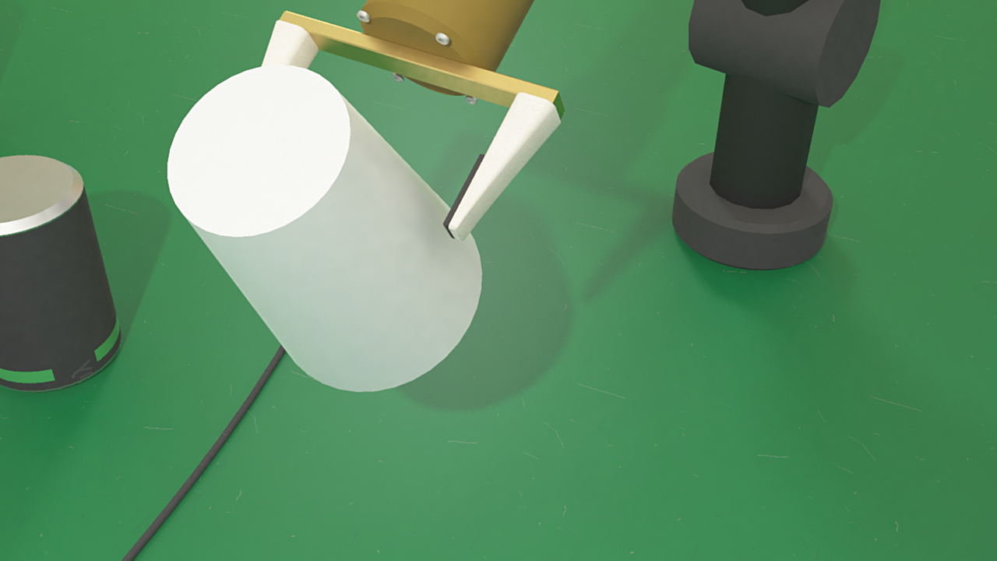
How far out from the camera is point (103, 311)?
601 millimetres

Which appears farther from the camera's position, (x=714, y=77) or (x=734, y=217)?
(x=714, y=77)

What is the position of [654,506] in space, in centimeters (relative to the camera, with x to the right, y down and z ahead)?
(7.6, 11.1, 54.1)

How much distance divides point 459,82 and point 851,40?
317 millimetres

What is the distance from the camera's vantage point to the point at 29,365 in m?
0.58

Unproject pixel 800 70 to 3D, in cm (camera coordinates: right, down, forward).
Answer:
(16.7, -11.6, 61.3)

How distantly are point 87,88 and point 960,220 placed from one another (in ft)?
2.19

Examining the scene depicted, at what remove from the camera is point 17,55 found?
0.93 metres

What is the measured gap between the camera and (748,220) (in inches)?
26.78

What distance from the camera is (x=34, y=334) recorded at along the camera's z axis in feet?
1.88

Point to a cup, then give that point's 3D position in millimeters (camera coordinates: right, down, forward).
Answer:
(324, 229), at (-54, -16, 342)

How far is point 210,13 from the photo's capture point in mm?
1004

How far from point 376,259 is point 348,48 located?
101 millimetres

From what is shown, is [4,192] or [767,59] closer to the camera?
[4,192]

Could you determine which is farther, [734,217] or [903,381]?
[734,217]

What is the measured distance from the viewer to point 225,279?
68.4cm

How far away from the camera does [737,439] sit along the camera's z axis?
578 millimetres

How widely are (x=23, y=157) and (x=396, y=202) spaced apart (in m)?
0.31
